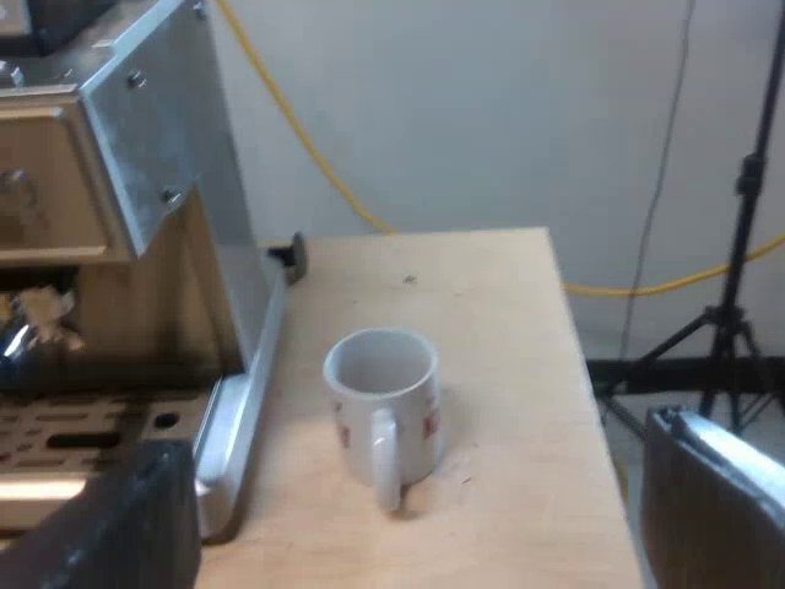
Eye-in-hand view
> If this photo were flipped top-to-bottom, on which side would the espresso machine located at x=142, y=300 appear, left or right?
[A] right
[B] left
[B]
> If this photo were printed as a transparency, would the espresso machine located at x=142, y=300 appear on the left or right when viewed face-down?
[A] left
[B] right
[B]
